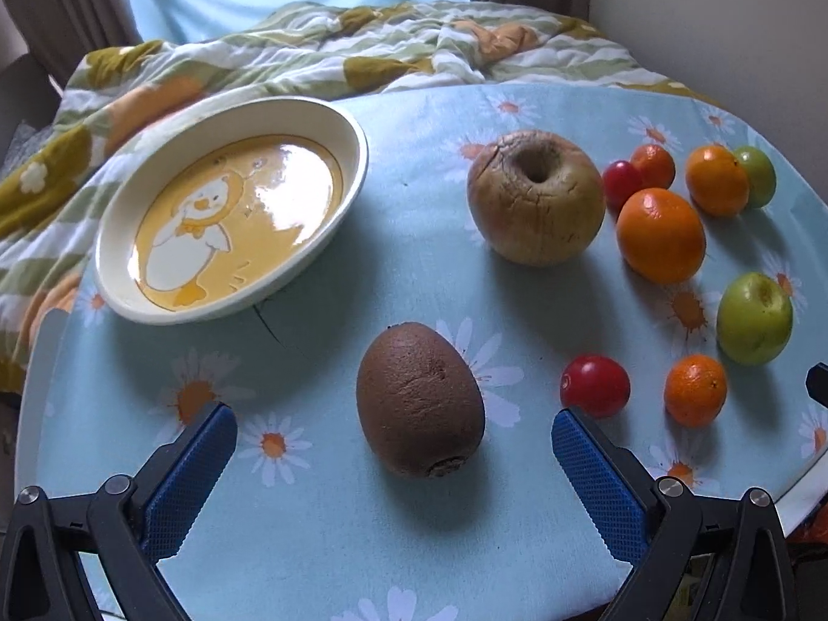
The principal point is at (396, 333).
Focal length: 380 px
x, y, z in cm of the wrinkled yellow apple relative to the camera (x right, y down, z forward)? Answer: [6.1, -4.4, 15.3]
Suppose the camera sits at the origin with axes x right, y down, z forward. Where, in cm, is the kiwi? Answer: [0.9, 3.6, 13.1]
Give the 3D coordinates of the small mandarin relative to the camera origin, in cm, with the axis convention x right, y down, z forward. Answer: [13.6, 4.1, 12.7]
